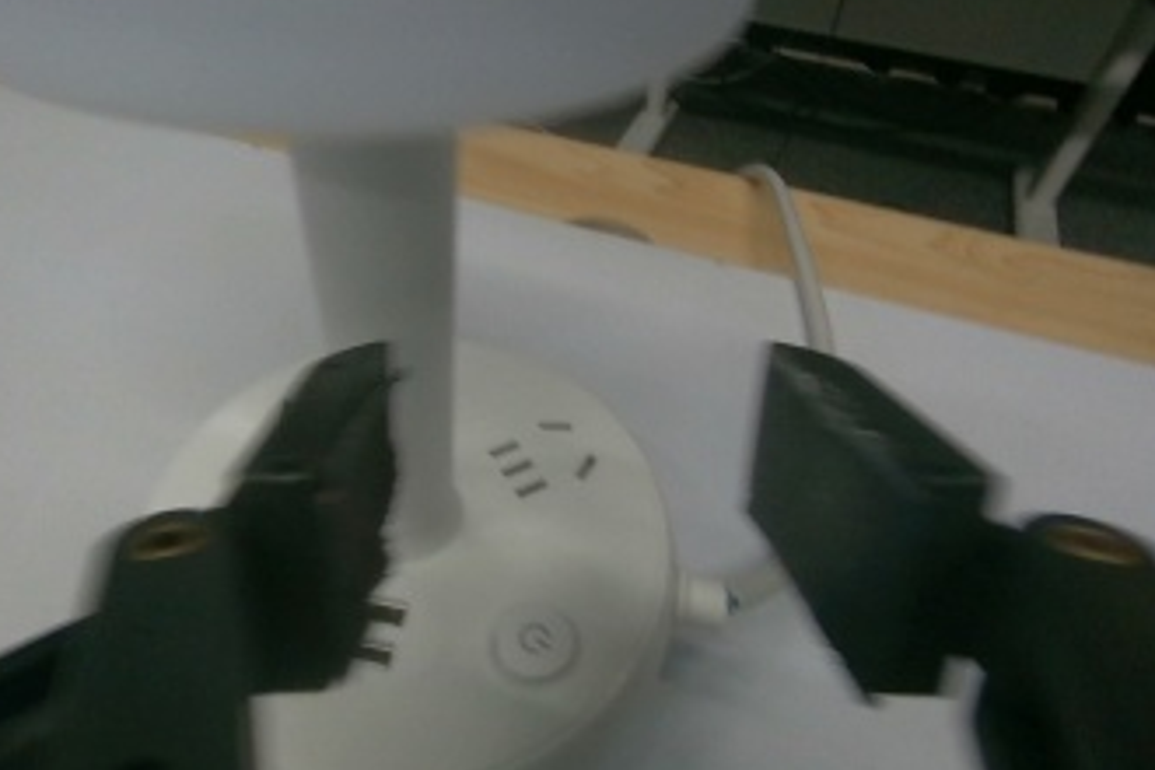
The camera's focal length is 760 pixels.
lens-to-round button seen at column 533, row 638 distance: 15 centimeters
